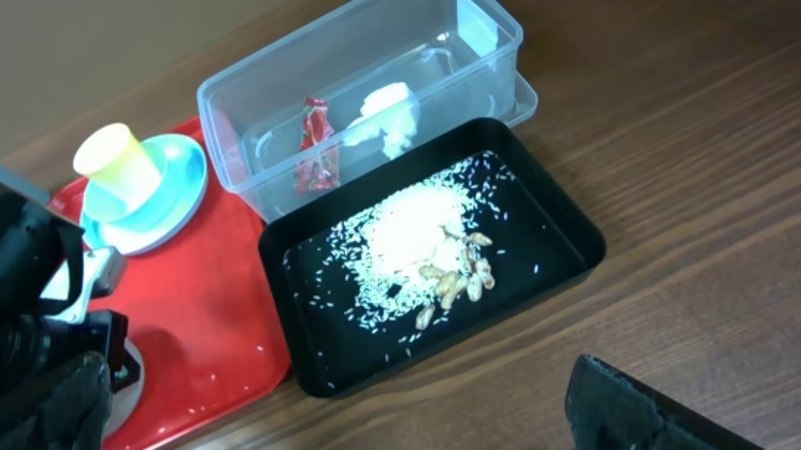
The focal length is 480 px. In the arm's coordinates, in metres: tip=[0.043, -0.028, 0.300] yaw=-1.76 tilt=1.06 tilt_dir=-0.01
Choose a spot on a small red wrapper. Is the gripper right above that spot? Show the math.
Small red wrapper: pixel (318, 171)
Going straight down, the gripper lands: below the image
Error right in the image ≈ -0.099 m
Error up in the image ≈ 0.260 m
Image right, in the arm's axes = (cos(yaw), sin(yaw)) = (cos(-1.76), sin(-1.76)) = (-0.188, -0.982)
Image up, in the arm's axes = (-sin(yaw), cos(yaw)) = (0.982, -0.188)
Move = error right × image right + error up × image up = -0.099 × (-0.188, -0.982) + 0.260 × (0.982, -0.188) = (0.274, 0.048) m
Target = tip + move = (0.043, -0.028) + (0.274, 0.048) = (0.317, 0.020) m
Distance to move = √(0.274² + 0.048²) = 0.278 m
Lined up (within 0.02 m)? 0.278 ≥ 0.02, so no
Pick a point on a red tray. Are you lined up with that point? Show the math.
Red tray: pixel (193, 299)
Going straight down, the gripper lands: below the image
Error right in the image ≈ -0.261 m
Error up in the image ≈ 0.176 m
Image right, in the arm's axes = (cos(yaw), sin(yaw)) = (cos(-1.76), sin(-1.76)) = (-0.188, -0.982)
Image up, in the arm's axes = (-sin(yaw), cos(yaw)) = (0.982, -0.188)
Move = error right × image right + error up × image up = -0.261 × (-0.188, -0.982) + 0.176 × (0.982, -0.188) = (0.222, 0.223) m
Target = tip + move = (0.043, -0.028) + (0.222, 0.223) = (0.265, 0.195) m
Distance to move = √(0.222² + 0.223²) = 0.315 m
Lined up (within 0.02 m)? 0.315 ≥ 0.02, so no
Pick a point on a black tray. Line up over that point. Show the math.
Black tray: pixel (546, 237)
Going straight down, the gripper lands: below the image
Error right in the image ≈ 0.094 m
Error up in the image ≈ 0.188 m
Image right, in the arm's axes = (cos(yaw), sin(yaw)) = (cos(-1.76), sin(-1.76)) = (-0.188, -0.982)
Image up, in the arm's axes = (-sin(yaw), cos(yaw)) = (0.982, -0.188)
Move = error right × image right + error up × image up = 0.094 × (-0.188, -0.982) + 0.188 × (0.982, -0.188) = (0.167, -0.128) m
Target = tip + move = (0.043, -0.028) + (0.167, -0.128) = (0.210, -0.156) m
Distance to move = √(0.167² + (-0.128)²) = 0.210 m
Lined up already (within 0.02 m)? 0.210 ≥ 0.02, so no
